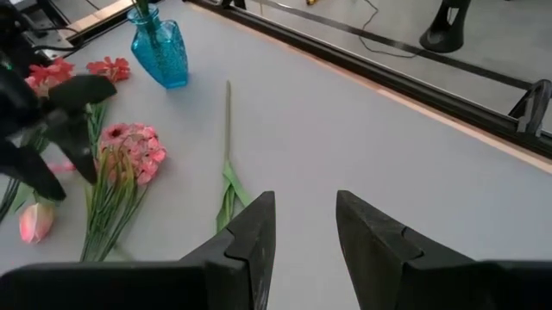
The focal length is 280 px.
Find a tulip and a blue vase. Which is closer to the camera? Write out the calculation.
Tulip: pixel (37, 215), depth ~ 34.7 cm
Blue vase: pixel (158, 47), depth ~ 43.8 cm
Comparison: 34.7 < 43.8
Closer to the camera: tulip
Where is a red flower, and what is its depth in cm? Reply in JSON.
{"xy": [116, 70], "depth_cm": 52.9}
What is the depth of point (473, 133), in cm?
37.3
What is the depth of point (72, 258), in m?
0.334
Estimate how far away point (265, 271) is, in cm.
8.1
